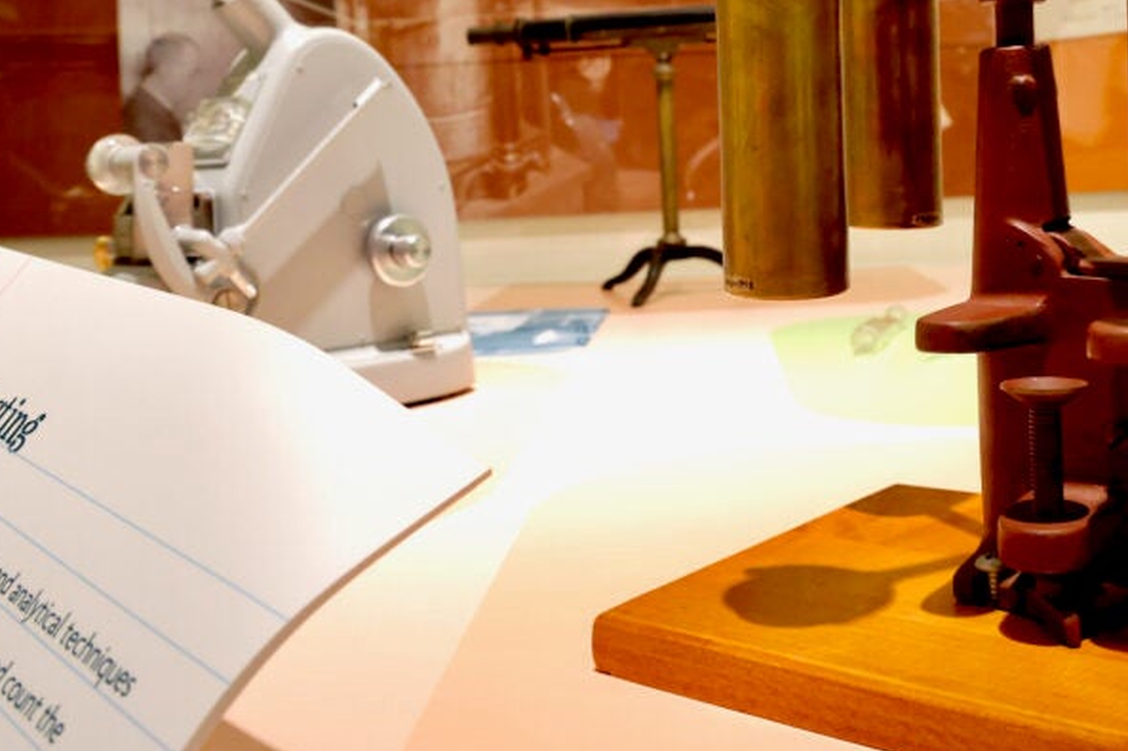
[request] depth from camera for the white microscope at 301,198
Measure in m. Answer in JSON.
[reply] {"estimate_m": 0.974}
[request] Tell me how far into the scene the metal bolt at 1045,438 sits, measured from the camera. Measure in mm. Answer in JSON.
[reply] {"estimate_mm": 503}
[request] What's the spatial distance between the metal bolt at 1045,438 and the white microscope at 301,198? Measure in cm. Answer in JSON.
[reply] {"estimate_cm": 60.2}
